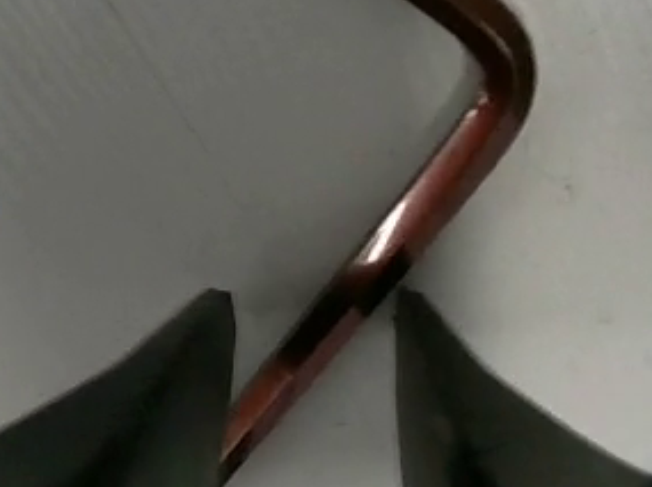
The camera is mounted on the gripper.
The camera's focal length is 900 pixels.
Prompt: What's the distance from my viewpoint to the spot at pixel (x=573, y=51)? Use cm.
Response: Roughly 12.5cm

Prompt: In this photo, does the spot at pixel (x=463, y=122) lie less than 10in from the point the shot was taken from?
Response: Yes

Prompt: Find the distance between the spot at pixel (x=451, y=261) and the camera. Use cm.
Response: Roughly 14.4cm

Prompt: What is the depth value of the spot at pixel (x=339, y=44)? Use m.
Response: Roughly 0.129m

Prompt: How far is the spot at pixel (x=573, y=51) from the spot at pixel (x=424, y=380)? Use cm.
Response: Roughly 5.2cm

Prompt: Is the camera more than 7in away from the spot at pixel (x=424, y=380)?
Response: No

